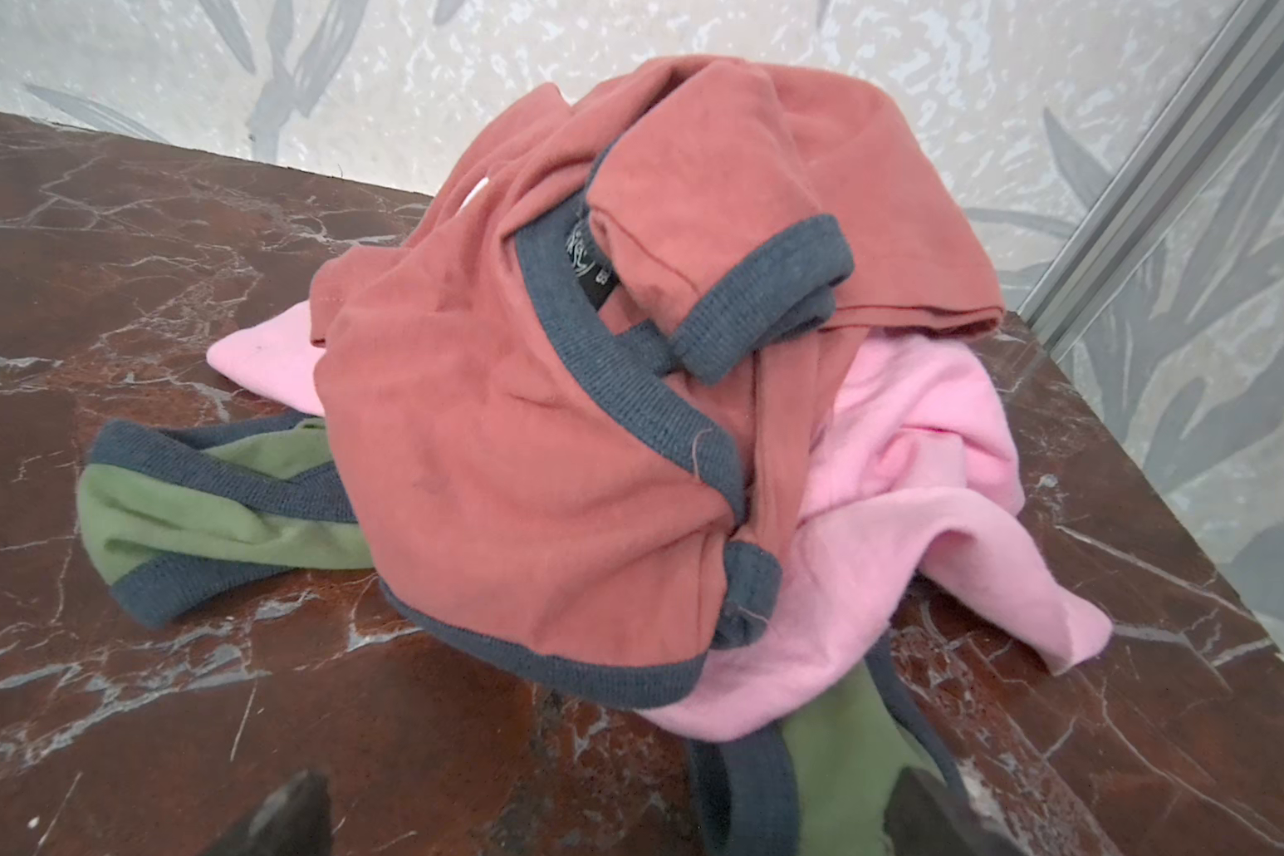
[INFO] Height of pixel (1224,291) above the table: 6cm
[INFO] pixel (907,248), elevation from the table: 10cm
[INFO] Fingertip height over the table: 7cm
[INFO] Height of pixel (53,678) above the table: 0cm
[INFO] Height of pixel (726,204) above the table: 12cm
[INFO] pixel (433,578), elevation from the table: 5cm
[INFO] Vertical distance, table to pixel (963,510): 8cm
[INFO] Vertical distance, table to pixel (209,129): 0cm
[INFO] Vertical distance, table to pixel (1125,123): 11cm
